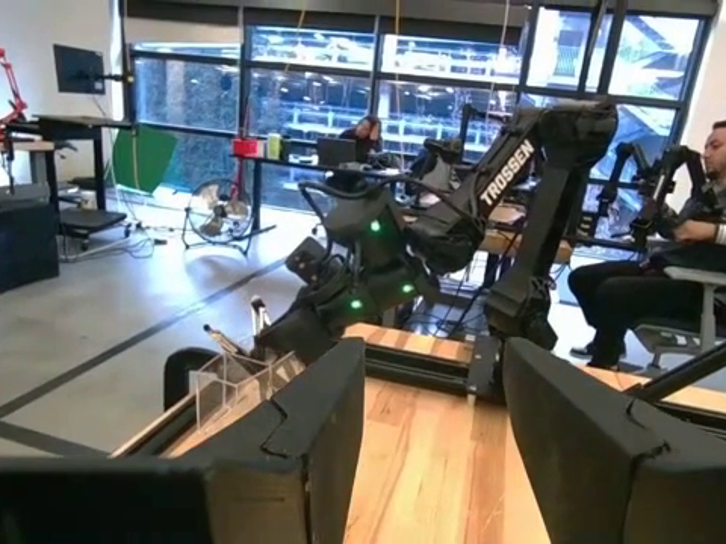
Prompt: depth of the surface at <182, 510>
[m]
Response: 0.04 m

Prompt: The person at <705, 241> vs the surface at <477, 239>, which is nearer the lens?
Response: the surface at <477, 239>

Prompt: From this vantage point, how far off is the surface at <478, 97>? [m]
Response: 4.17 m

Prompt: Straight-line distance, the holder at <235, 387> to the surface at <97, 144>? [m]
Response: 4.19 m

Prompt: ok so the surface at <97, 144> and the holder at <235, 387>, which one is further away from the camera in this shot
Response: the surface at <97, 144>

